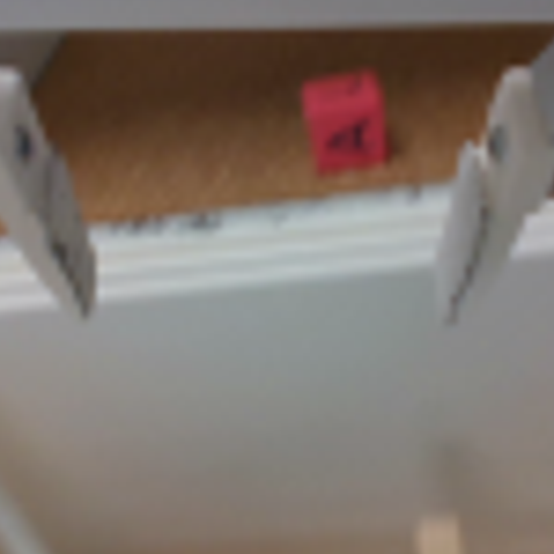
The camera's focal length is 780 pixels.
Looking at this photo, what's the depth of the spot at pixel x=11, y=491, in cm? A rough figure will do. ~40 cm
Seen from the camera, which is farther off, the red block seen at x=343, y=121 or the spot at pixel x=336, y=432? the red block seen at x=343, y=121
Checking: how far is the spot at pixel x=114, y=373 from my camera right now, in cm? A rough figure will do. ~35 cm
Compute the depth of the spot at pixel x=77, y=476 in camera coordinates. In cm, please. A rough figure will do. ~40 cm
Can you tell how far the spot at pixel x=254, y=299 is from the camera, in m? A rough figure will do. ~0.33 m
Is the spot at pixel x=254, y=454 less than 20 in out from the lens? yes
